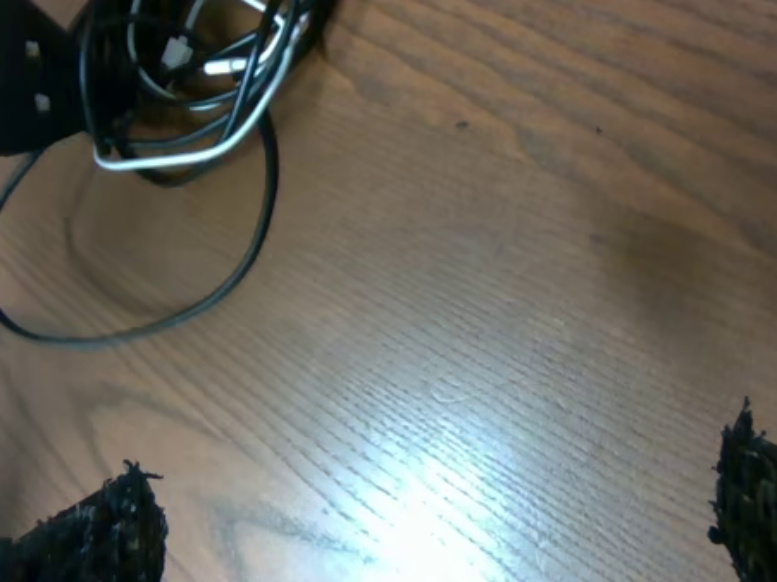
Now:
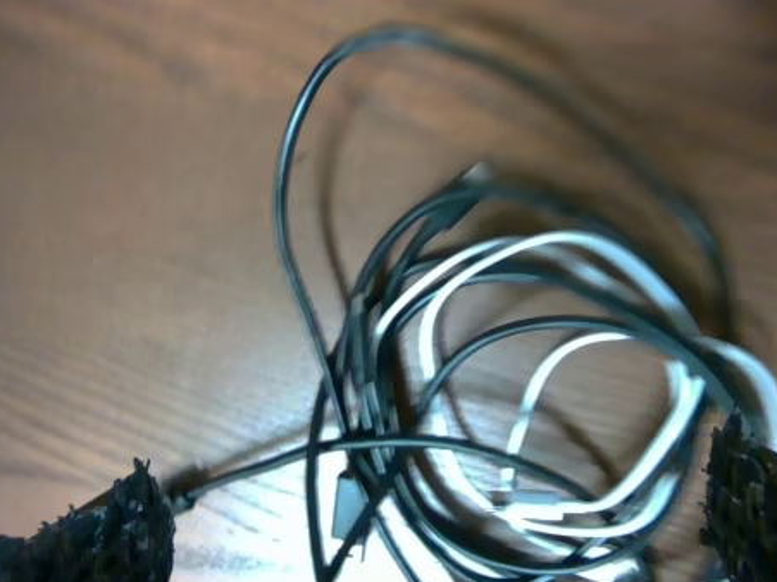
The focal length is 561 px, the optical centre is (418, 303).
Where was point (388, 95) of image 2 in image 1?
[559, 141]
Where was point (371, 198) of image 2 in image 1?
[522, 236]
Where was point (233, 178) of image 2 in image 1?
[397, 193]
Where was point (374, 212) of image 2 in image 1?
[522, 250]
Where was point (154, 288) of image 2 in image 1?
[306, 278]
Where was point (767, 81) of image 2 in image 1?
out of view
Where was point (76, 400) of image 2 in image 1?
[220, 361]
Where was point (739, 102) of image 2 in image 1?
out of view
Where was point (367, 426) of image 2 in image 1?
moved
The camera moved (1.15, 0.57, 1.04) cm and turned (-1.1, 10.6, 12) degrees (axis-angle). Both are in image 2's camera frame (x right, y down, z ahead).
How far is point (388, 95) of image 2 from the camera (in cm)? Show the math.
Match in image 1: (559, 141)
Lens distortion: small
With the camera's turn undone = (559, 141) rotated by (1.1, -10.6, -12) degrees = (417, 119)
Shift in x = 417 - 388 = 29 px
Pixels from centre = 417 - 418 = -1 px
Depth = (focal length · move right - pixels from centre · move ahead) / shift = (561 · 1.15 - (-1) · 1.04) / 29 = (645.15 - (-1.04)) / 29 = 646.19 / 29 = 22.3 cm
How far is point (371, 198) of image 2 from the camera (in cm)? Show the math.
Match in image 1: (522, 236)
Lens distortion: small
With the camera's turn undone = (522, 236) rotated by (1.1, -10.6, -12) degrees = (401, 217)
Shift in x = 401 - 371 = 30 px
Pixels from centre = 401 - 418 = -17 px
Depth = (focal length · move right - pixels from centre · move ahead) / shift = (561 · 1.15 - (-17) · 1.04) / 30 = (645.15 - (-17.68)) / 30 = 662.83 / 30 = 22.1 cm
